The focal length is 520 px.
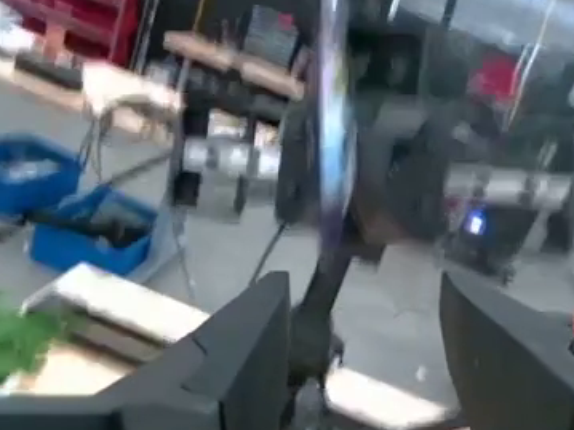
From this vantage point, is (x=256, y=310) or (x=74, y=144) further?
(x=74, y=144)

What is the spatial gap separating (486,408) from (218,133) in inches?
7.42

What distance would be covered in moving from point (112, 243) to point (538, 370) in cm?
249.4

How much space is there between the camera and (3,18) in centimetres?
247.9

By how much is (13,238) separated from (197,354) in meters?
2.676

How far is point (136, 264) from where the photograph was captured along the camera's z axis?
2.438m

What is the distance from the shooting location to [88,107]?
6.479 feet

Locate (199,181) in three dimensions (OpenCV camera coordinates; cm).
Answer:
(-4.1, -1.6, 24.9)

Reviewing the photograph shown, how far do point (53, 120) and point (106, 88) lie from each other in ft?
5.313

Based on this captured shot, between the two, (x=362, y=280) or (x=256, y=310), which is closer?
(x=256, y=310)

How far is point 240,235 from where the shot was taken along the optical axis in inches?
130.53

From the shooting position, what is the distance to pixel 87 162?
10.033ft

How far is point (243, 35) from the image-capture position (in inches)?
177.44

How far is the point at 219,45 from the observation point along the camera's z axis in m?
4.563

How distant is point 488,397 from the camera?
0.081 meters

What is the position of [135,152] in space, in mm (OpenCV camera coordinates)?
(-1084, -450, 3789)

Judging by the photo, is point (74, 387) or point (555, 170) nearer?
point (555, 170)
